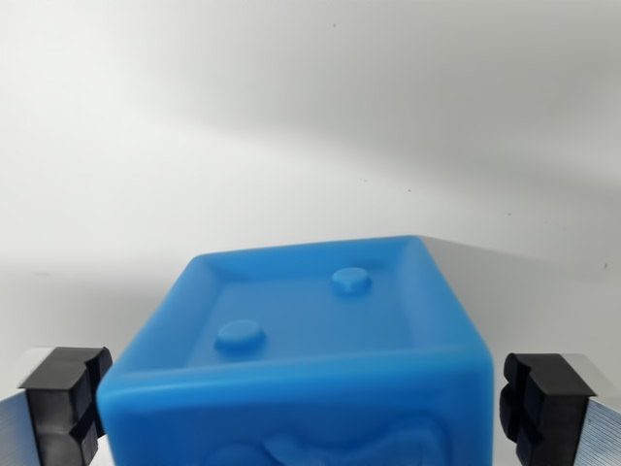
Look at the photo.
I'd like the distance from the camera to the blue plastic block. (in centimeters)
About 7.1 cm.
